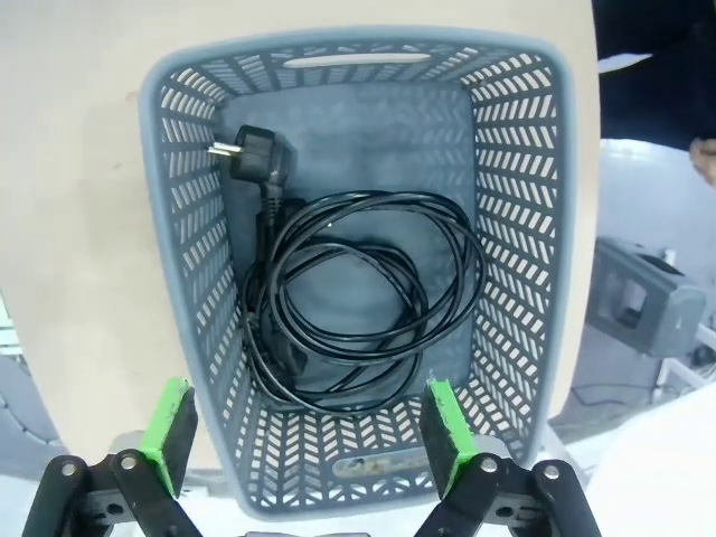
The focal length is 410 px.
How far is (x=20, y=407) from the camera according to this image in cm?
129.6

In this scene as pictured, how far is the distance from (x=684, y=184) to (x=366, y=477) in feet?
5.80

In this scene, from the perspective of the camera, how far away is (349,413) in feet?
1.12

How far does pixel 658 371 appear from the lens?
62.61 inches

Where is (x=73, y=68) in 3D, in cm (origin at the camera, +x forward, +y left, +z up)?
(24.5, 23.6, 17.4)

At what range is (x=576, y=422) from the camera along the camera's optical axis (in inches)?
63.04

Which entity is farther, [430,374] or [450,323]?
[430,374]

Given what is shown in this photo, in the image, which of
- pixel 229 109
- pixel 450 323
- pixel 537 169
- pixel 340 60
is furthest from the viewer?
pixel 450 323

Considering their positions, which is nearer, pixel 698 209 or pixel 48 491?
pixel 48 491

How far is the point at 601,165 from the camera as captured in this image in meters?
1.22

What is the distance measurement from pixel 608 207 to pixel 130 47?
1489 millimetres

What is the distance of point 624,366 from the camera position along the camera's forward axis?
1539mm

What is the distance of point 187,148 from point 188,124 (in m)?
0.01

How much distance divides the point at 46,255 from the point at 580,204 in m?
0.50

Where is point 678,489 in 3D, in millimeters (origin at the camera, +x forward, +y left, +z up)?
(579, -675, -444)

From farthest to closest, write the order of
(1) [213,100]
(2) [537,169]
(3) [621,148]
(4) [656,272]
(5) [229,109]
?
(3) [621,148] → (4) [656,272] → (5) [229,109] → (1) [213,100] → (2) [537,169]

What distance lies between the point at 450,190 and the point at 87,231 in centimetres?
30.7

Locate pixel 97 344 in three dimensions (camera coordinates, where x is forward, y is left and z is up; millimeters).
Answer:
(327, 246, -62)

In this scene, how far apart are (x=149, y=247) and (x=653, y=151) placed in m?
1.67

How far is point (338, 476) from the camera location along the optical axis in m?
0.29

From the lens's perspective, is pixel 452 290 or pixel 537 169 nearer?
pixel 537 169

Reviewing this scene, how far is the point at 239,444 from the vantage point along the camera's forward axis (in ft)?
0.87

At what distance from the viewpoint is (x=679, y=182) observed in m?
1.28
